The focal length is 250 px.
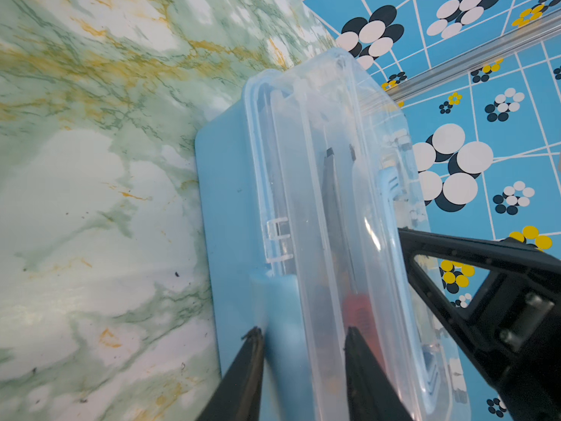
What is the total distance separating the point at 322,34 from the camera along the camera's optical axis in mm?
425

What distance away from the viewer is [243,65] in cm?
25.6

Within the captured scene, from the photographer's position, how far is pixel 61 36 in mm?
146

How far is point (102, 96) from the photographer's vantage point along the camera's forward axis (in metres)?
0.157

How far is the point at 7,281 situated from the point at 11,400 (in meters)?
0.044

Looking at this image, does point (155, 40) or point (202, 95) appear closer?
point (155, 40)

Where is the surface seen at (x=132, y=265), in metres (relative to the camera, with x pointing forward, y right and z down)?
(0.156, -0.083, 0.029)

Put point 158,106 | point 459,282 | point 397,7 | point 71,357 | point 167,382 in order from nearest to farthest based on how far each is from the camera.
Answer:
1. point 71,357
2. point 167,382
3. point 158,106
4. point 397,7
5. point 459,282

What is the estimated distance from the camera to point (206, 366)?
18.0cm

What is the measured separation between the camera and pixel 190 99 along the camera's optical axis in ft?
0.665

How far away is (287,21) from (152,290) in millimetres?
350

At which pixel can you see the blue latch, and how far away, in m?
[286,358], 0.094 m

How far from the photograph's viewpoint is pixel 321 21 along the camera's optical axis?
439mm

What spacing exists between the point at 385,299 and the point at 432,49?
2.234 feet

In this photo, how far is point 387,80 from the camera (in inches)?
26.23

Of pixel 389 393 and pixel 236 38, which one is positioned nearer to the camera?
pixel 389 393

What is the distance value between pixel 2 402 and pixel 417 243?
195 millimetres

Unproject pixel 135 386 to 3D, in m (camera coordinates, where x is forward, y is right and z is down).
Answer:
(0.149, -0.076, 0.086)
